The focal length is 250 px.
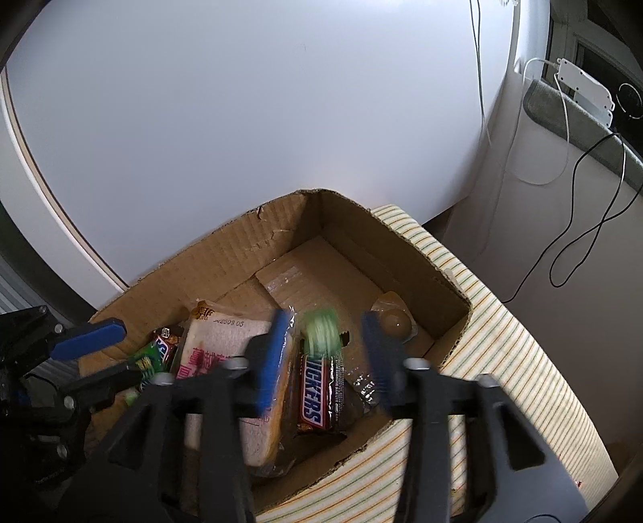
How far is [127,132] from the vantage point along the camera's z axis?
4.16 inches

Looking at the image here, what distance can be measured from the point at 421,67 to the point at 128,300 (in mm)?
351

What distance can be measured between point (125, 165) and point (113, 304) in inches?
4.14

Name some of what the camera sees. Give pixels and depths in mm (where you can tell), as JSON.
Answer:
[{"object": "blurred green candy", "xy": [321, 331]}, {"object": "Snickers", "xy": [317, 394], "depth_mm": 135}, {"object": "cardboard box", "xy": [281, 250], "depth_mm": 230}]

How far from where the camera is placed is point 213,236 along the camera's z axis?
0.180 meters

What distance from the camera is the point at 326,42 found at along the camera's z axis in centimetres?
13.6

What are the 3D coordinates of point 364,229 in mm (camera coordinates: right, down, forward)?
(33, -19, 197)

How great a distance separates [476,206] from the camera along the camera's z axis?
484 millimetres

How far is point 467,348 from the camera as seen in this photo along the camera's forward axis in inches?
6.80

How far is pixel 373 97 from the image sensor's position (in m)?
0.197

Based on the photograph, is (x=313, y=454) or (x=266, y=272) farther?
(x=266, y=272)

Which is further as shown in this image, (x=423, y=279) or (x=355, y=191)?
(x=355, y=191)

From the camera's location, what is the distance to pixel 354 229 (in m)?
0.208

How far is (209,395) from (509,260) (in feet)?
1.980

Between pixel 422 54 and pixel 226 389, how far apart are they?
305 mm

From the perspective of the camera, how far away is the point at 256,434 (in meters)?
0.111

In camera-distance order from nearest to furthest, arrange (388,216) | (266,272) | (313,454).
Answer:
(313,454)
(266,272)
(388,216)

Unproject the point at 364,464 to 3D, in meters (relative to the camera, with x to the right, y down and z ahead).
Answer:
(0.029, 0.146, 0.125)
